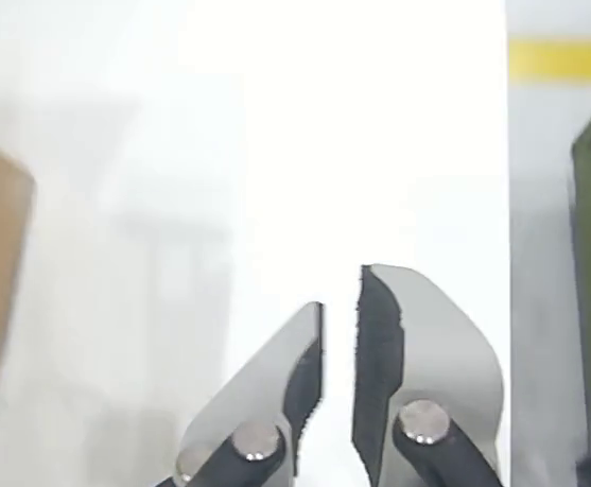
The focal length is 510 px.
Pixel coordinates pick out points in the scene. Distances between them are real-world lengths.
| spatial distance the point at (48, 221) to the point at (47, 57) | 11.5 cm. |
| the point at (191, 37) observed depth | 35.1 cm. |
| estimated depth of the point at (476, 320) | 27.1 cm. |
| range the point at (191, 37) to the point at (347, 266) | 18.4 cm. |
| depth of the point at (47, 57) | 36.3 cm. |
| camera-to-point at (48, 221) distance | 32.9 cm. |
| how much farther the point at (528, 345) is than the point at (347, 266) | 55.5 cm. |
| sensor-to-point at (214, 199) distance | 31.7 cm. |
